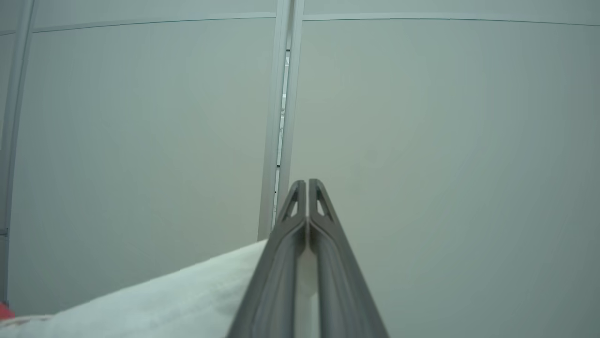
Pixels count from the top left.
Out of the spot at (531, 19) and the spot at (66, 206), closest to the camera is the spot at (531, 19).
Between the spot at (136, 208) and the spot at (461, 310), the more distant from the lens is the spot at (136, 208).
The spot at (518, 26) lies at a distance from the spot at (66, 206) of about 144.2 centimetres.
